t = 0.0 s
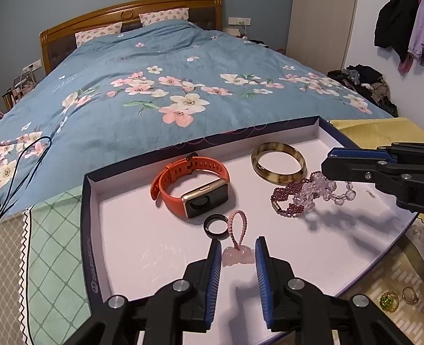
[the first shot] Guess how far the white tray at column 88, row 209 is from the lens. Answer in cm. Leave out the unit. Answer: 16.5
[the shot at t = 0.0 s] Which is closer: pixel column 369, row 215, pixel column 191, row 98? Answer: pixel column 369, row 215
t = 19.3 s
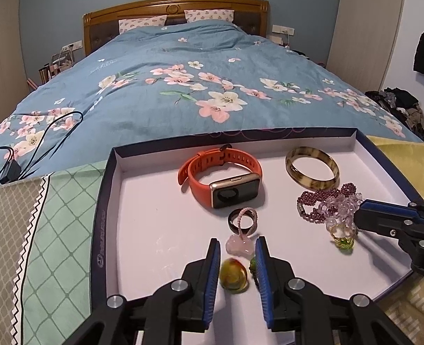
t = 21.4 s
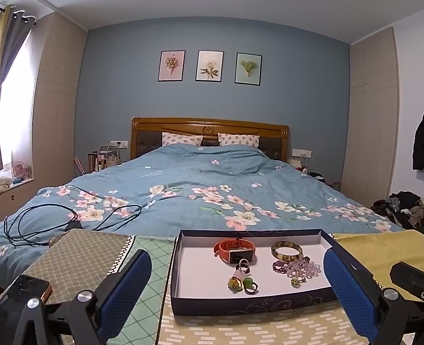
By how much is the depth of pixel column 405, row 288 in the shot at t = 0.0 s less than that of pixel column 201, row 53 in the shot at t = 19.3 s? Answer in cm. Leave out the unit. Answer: 91.0
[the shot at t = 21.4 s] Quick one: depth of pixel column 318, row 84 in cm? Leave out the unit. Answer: 228.6
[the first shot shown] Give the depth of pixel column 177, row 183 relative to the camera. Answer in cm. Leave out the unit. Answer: 21.3
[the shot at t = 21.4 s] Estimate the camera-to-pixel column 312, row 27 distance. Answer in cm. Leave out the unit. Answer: 203.5
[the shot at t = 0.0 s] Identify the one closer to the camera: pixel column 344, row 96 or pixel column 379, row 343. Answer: pixel column 379, row 343
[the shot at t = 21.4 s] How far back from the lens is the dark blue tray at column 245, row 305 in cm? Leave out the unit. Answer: 21.8
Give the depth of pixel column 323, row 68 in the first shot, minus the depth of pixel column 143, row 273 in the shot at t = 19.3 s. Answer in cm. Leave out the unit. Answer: 163.3
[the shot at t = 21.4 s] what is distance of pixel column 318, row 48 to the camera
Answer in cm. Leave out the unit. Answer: 219.7
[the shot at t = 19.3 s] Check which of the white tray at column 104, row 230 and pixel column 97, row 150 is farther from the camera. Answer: pixel column 97, row 150
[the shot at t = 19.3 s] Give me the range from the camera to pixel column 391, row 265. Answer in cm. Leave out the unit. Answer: 12.5
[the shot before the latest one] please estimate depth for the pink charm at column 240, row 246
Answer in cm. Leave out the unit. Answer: 14.3
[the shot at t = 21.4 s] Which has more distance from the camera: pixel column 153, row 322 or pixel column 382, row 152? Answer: pixel column 382, row 152
